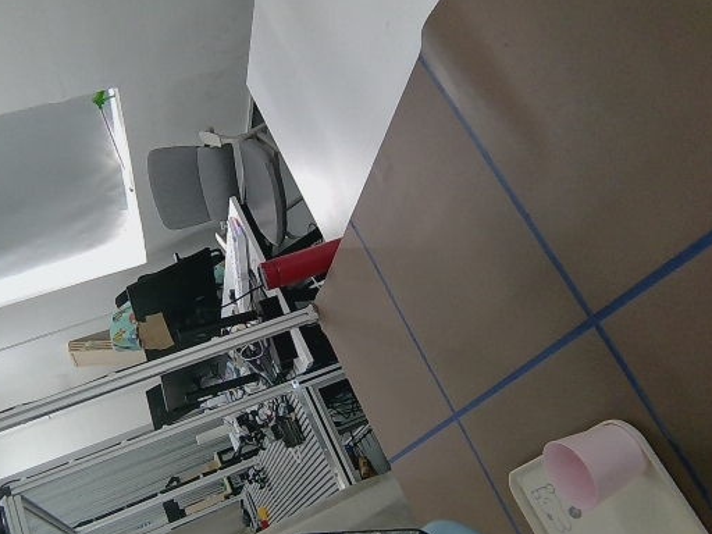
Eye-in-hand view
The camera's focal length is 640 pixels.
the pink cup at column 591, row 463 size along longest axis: 10 centimeters.
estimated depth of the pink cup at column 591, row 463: 65 centimeters.
